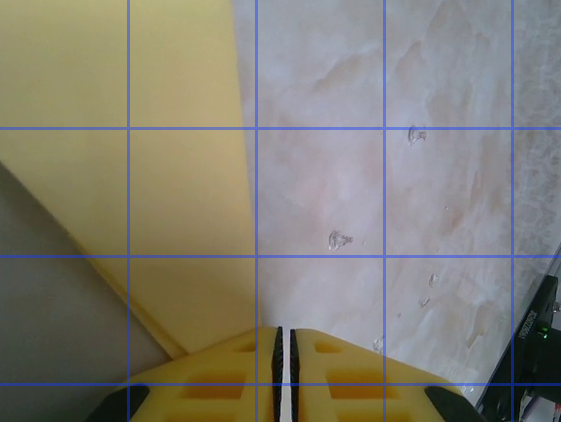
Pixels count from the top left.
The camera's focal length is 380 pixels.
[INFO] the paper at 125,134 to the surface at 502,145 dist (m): 0.215
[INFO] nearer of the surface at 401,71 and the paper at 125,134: paper at 125,134
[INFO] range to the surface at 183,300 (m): 0.075
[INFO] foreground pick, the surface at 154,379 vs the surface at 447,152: surface at 154,379
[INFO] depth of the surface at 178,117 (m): 0.067
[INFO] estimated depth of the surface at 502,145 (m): 0.212
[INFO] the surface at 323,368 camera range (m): 0.071
